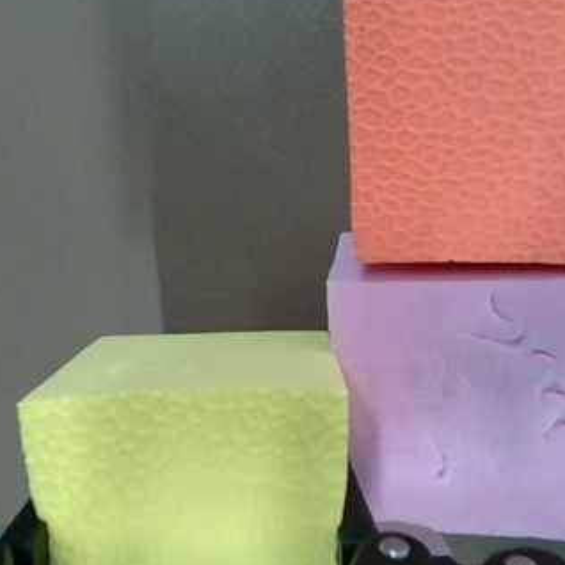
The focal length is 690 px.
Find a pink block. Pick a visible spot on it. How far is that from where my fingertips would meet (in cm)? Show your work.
Where the fingertips would meet: at (202, 484), depth ≈ 16.4 cm
Pink block: at (485, 372), depth ≈ 14.8 cm
Forward = object depth − fingertip depth = 14.8 − 16.4 = -1.6 cm
Right of the fingertips ≈ 6.2 cm
Down from the fingertips ≈ -3.0 cm
Distance = √(forward² + right² + down²) = √((-1.6)² + 6.2² + (-3.0)²) = 7.1 cm
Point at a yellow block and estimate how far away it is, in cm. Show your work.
Position in the image: (185, 453)
Edges: (35, 501), (344, 492)
Size in pixels = √((344 − 35)² + (501 − 492)²) = 309 px
True size ≈ 5.8 cm
Depth = focal length × true size ÷ size in pixels = 690 × 5.8 ÷ 309 = 13.0 cm
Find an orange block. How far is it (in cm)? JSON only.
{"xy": [505, 80], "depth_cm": 13.5}
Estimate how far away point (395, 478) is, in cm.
15.6
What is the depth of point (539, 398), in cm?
14.7
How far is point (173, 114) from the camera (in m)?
0.211
